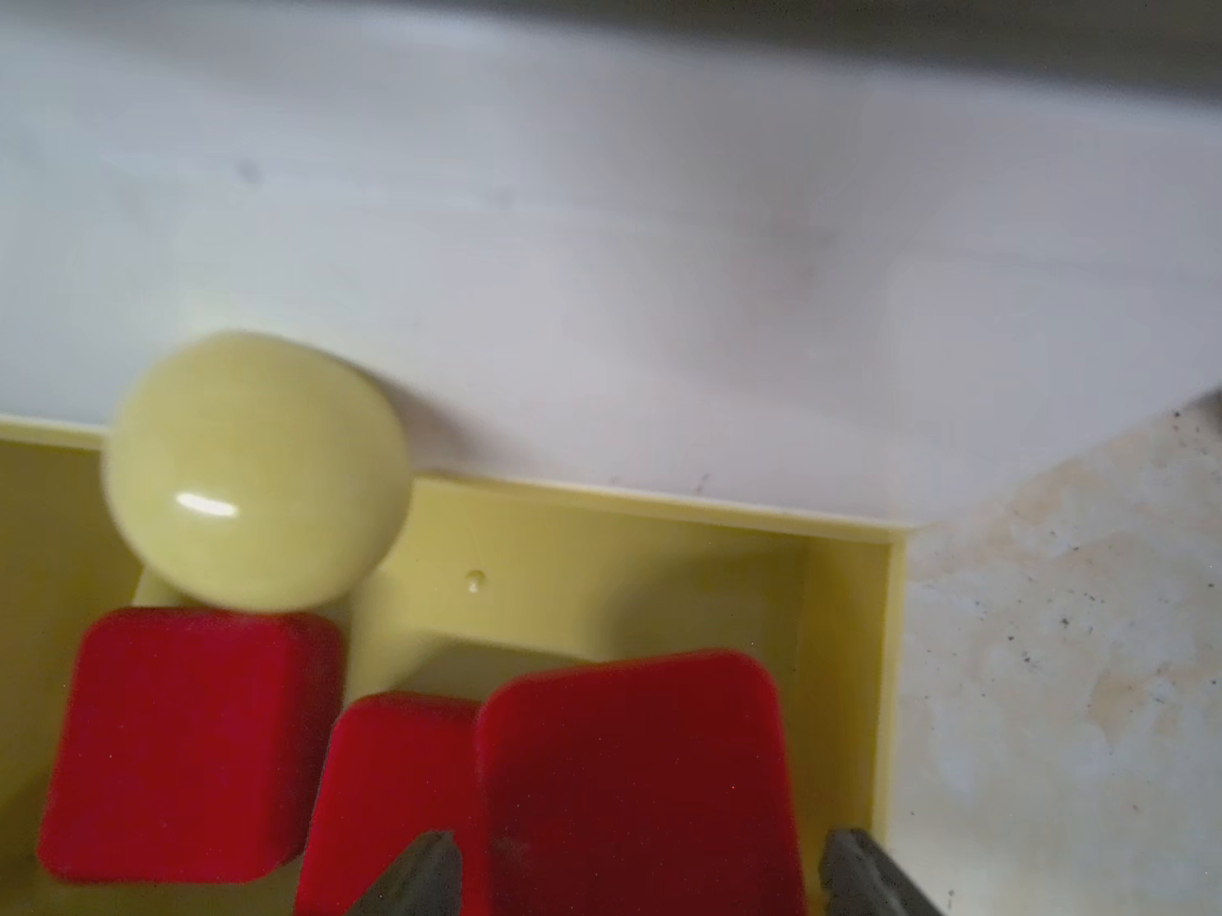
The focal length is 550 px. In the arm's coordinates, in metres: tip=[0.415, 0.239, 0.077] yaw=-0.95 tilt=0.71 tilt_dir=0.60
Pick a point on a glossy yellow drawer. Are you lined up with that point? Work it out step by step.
Glossy yellow drawer: pixel (853, 666)
Where the gripper would land if lowered vertically: (646, 836)
Gap right in the image ≈ 0.044 m
Gap up in the image ≈ 0.027 m
Image right, in the arm's axes = (cos(yaw), sin(yaw)) = (cos(-0.95), sin(-0.95)) = (0.582, -0.813)
Image up, in the arm's axes = (-sin(yaw), cos(yaw)) = (0.813, 0.582)
Move = gap right × image right + gap up × image up = 0.044 × (0.582, -0.813) + 0.027 × (0.813, 0.582) = (0.048, -0.020) m
Target = tip + move = (0.415, 0.239) + (0.048, -0.020) = (0.463, 0.219) m
Length of the move = √(0.048² + (-0.020)²) = 0.052 m
Lined up (within 0.02 m)? 0.052 ≥ 0.02, so no
